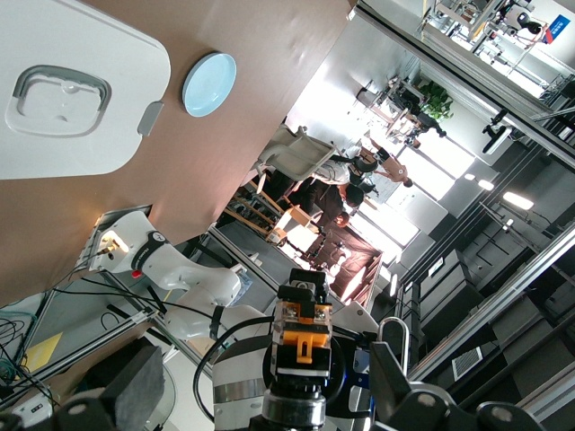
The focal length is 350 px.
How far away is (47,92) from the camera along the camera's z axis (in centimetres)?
40.8

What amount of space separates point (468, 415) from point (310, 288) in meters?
0.144

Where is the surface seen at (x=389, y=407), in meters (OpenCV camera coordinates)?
(0.034, 0.064, 0.118)

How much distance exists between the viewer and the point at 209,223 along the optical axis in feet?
5.504

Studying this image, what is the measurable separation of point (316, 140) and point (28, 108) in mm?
2161

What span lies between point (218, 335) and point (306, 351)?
2.337 feet

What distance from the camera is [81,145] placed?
503 millimetres

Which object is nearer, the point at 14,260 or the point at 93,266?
the point at 14,260

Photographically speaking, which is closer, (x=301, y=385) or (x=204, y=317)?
(x=301, y=385)

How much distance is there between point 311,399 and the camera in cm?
19.7

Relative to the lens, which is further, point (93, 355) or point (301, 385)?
point (93, 355)

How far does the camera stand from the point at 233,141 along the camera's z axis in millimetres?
1292

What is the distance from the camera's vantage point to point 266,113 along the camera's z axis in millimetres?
1365

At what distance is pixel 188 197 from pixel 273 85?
0.517 m

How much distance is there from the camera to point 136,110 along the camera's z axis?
0.546m

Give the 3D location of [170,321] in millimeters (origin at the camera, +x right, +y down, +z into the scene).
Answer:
(-318, 270, 920)

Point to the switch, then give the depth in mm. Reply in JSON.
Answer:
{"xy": [303, 342], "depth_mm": 197}

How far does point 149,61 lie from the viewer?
50.2cm
